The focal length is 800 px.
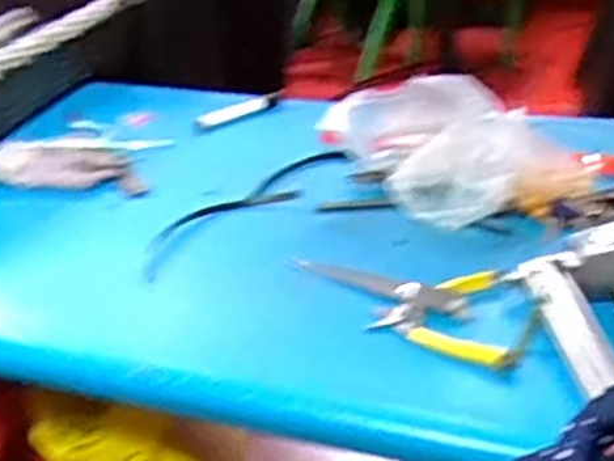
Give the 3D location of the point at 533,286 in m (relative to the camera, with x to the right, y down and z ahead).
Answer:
(0.203, 0.050, 0.714)

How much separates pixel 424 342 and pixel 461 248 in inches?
6.95

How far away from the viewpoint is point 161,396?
0.662m

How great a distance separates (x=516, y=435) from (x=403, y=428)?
84 mm

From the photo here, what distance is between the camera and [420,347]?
677 mm

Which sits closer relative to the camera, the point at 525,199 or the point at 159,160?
the point at 525,199

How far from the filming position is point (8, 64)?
41.28 inches

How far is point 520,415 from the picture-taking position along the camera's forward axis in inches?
24.28

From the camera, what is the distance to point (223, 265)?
911 millimetres

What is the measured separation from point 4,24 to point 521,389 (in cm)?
99.7

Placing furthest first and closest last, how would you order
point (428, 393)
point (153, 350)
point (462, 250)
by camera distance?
point (153, 350)
point (462, 250)
point (428, 393)

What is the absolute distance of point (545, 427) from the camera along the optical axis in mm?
602

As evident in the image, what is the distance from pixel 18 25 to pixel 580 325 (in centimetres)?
98.9

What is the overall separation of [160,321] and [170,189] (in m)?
0.168

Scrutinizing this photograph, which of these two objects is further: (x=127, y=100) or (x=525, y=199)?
(x=127, y=100)

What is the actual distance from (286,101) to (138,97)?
238mm

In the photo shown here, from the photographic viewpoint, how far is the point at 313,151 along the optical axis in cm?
104.6

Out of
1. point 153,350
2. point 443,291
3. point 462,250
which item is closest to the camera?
point 443,291

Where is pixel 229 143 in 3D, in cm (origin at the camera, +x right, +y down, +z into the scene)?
(-10.5, -11.9, 108.8)

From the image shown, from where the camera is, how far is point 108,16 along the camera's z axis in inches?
49.76

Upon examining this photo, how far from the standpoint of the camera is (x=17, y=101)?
1.079m

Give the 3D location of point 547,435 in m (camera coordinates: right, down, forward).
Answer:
(0.180, 0.153, 0.597)

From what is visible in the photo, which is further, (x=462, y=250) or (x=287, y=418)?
(x=462, y=250)
